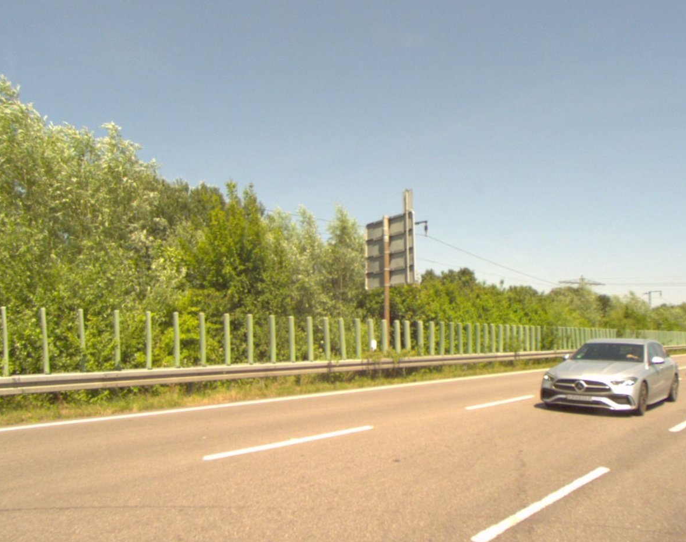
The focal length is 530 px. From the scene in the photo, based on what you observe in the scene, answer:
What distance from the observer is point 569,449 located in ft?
24.1

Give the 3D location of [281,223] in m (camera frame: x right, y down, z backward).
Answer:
(-2.51, -1.83, -21.99)

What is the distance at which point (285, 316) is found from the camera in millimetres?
17290

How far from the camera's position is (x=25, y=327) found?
10943mm

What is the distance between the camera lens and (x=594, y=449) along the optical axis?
24.4ft

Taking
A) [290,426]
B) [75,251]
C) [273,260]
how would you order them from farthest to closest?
1. [273,260]
2. [75,251]
3. [290,426]

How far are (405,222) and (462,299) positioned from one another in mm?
9189

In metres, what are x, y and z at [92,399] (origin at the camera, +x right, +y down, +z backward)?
(-4.85, 2.48, -10.02)

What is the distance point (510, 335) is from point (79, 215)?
57.2ft

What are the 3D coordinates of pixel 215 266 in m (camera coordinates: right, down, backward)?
(-4.11, -0.11, -17.23)

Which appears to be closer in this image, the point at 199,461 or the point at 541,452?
the point at 199,461

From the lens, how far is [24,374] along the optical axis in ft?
36.6

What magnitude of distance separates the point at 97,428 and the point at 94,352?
1.88m

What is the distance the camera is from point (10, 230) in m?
11.5

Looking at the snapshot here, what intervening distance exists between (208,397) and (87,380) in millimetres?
2983

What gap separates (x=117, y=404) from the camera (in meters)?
10.4

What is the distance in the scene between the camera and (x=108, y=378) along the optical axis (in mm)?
10284

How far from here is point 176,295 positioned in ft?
47.3

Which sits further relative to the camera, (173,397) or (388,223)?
(388,223)

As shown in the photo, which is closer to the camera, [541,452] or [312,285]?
[541,452]

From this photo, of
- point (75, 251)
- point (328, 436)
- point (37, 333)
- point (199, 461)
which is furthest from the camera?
point (75, 251)

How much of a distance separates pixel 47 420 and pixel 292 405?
4.79m

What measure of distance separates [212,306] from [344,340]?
5.69 metres
